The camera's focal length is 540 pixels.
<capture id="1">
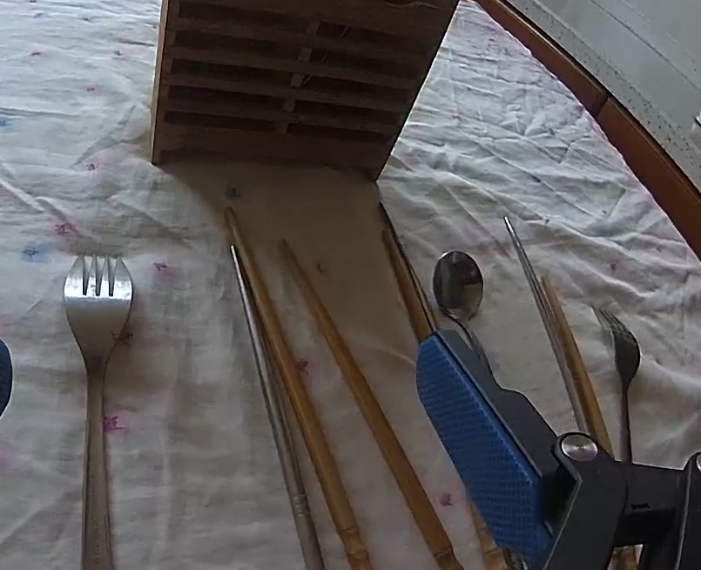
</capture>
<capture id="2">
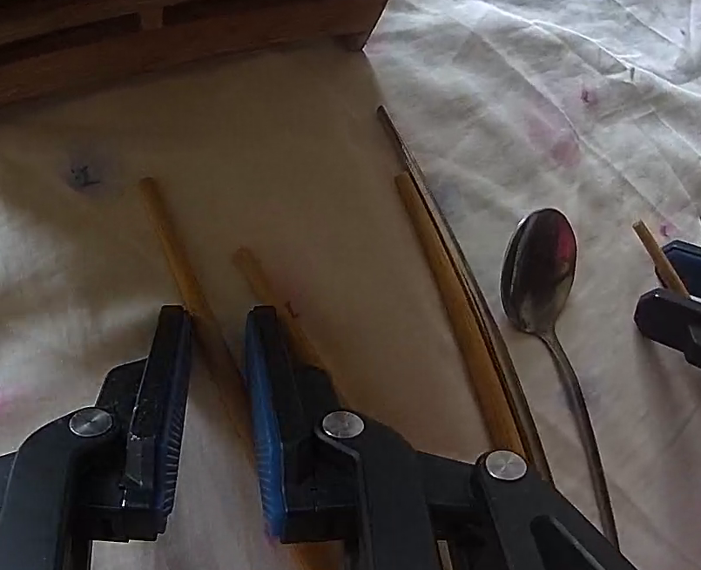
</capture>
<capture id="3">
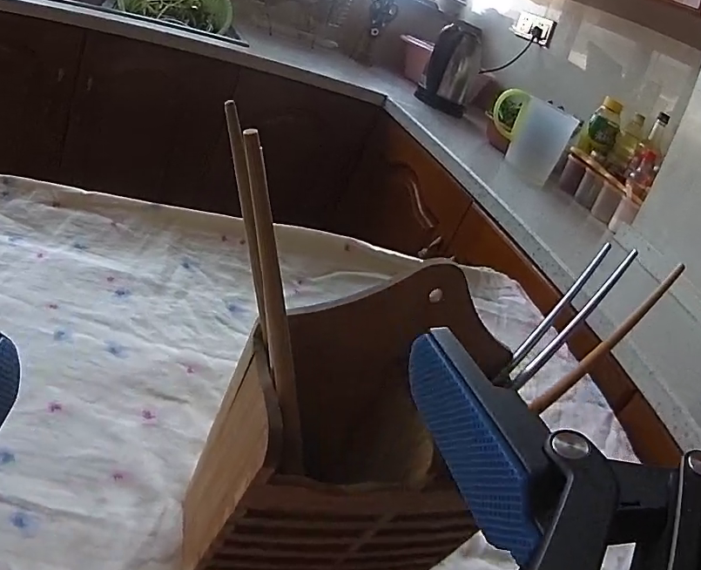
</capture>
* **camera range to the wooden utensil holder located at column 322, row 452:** 25.7 cm
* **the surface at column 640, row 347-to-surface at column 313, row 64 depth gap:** 63.2 cm
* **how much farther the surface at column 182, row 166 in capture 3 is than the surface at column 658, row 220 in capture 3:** 29.1 cm
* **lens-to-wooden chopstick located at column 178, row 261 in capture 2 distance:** 12.6 cm
